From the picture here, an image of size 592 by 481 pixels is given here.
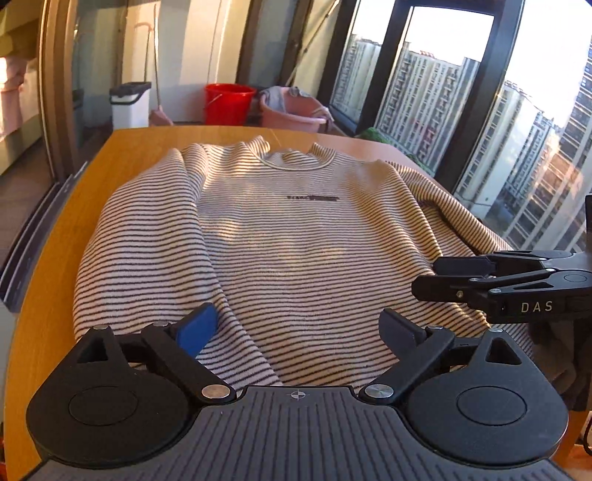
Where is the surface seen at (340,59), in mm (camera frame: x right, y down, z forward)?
(336, -1347, 1644)

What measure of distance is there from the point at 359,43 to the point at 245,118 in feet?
3.10

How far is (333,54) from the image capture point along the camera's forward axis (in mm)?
1652

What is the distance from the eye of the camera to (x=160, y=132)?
35.3cm

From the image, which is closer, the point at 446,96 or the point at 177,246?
the point at 177,246

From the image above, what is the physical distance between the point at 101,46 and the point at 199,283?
1943mm

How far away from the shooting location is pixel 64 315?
12.7cm

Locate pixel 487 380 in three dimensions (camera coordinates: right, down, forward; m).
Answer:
(0.052, 0.036, 0.053)

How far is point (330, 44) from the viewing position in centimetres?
161.9

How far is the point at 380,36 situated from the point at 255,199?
166.4cm

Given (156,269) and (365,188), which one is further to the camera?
(365,188)

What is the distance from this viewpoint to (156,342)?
7.9 cm

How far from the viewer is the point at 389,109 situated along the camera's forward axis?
1.26 meters

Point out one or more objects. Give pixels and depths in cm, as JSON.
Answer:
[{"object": "wooden table", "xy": [141, 144], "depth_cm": 31.8}]

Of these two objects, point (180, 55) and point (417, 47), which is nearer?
point (417, 47)

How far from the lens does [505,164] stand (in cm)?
71.8

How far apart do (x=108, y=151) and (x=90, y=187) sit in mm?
95

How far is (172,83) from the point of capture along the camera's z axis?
151.3 centimetres
